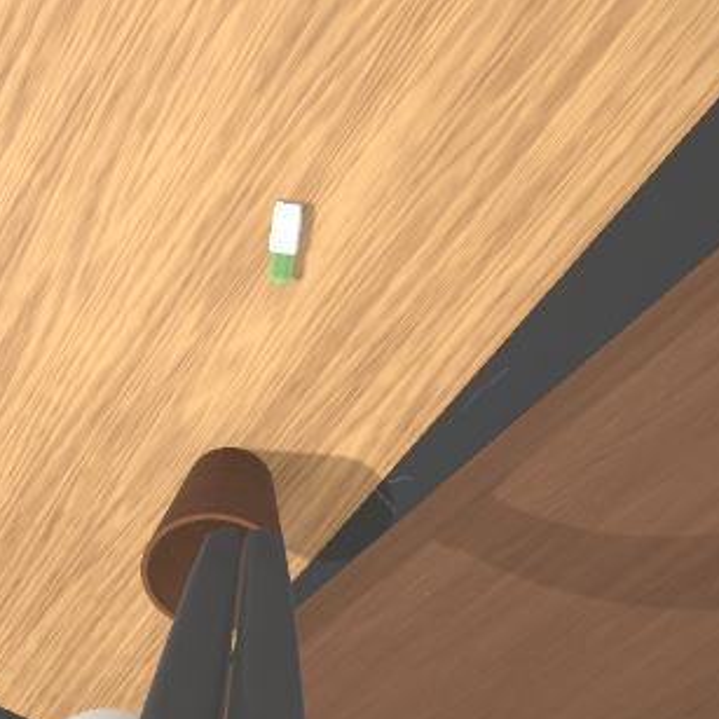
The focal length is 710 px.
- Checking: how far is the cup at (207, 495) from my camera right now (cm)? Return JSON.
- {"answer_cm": 34.2}
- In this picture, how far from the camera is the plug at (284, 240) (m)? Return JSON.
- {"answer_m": 0.355}
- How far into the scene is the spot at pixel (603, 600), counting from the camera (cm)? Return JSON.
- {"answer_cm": 143.8}
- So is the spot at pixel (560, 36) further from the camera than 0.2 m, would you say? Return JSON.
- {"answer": true}
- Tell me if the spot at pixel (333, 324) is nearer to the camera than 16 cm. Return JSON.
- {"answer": false}
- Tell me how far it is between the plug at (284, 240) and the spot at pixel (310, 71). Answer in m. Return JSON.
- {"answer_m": 0.076}
